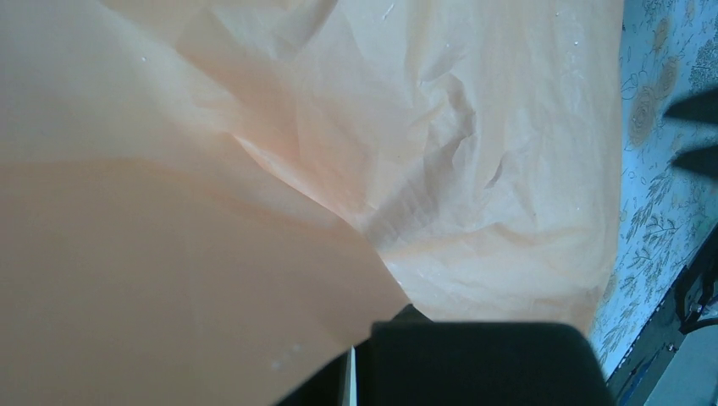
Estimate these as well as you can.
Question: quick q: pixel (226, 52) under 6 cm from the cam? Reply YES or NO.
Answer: NO

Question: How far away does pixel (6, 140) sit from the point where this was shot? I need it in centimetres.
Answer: approximately 9.0 cm

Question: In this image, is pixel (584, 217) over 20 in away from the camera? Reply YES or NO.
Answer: NO

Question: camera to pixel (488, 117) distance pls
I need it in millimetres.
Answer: approximately 182 mm

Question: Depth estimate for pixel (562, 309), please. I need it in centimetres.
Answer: approximately 27.4 cm

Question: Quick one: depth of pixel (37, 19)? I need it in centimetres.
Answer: approximately 8.8 cm

